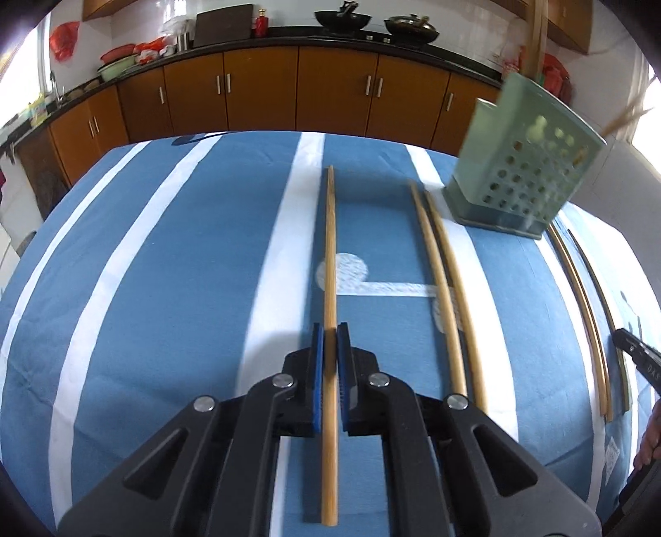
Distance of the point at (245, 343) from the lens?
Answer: about 124 millimeters
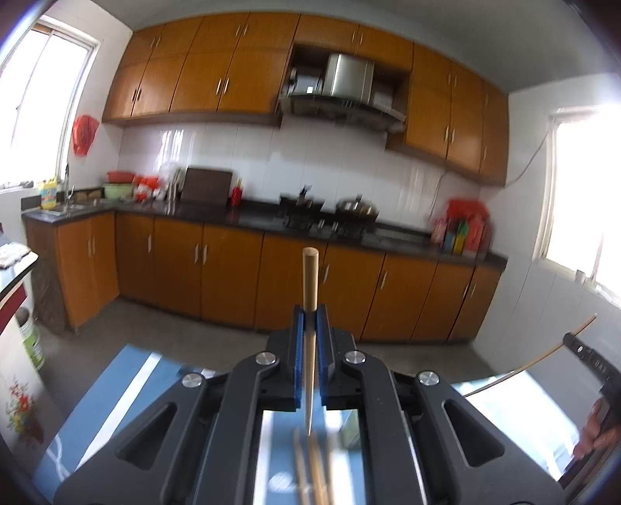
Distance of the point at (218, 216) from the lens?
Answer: about 1463 millimeters
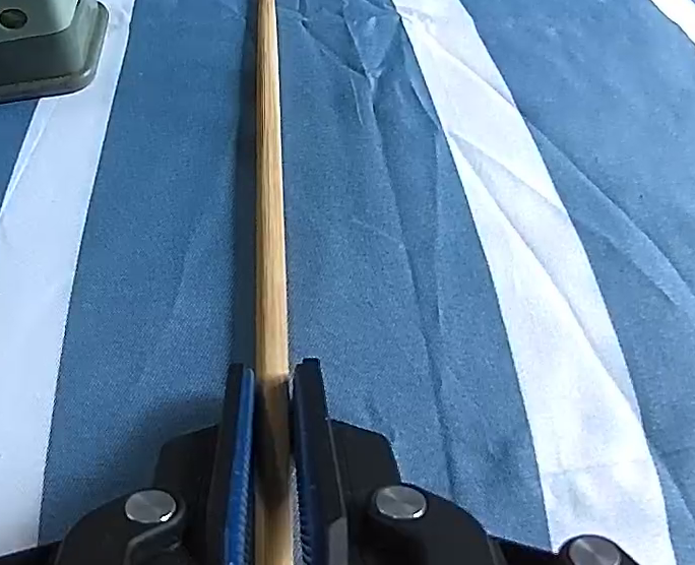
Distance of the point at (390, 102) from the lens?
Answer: about 191 millimeters
